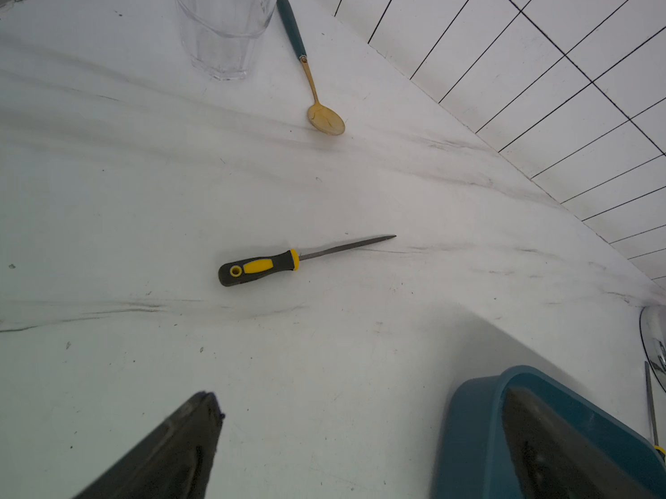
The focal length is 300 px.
[request] Which one, up or down in the camera frame, makes the tool point straight at the dark teal storage box at pixel (476, 473)?
[reply] down
[request] how much further forward from fingertips to the gold spoon at pixel (323, 116)
(Unit: millimetres)
[reply] 276
[request] Left or right: which way must the jaws travel to line up with the gold spoon at pixel (323, 116)?
[reply] left
[request] how much to nudge the hand left or right for the dark teal storage box at pixel (476, 473)
(Unit: millimetres) Count right as positive.
[reply] +88
[request] How much should the hand move up or down, in its own frame, to line up with the gold spoon at pixel (323, 116)? (Unit: millimetres) Use signs: + is down.
[reply] -44
[request] What is the remaining forward travel for the fingers to reach the dark teal storage box at pixel (476, 473)? (Unit: millimetres)
[reply] 54
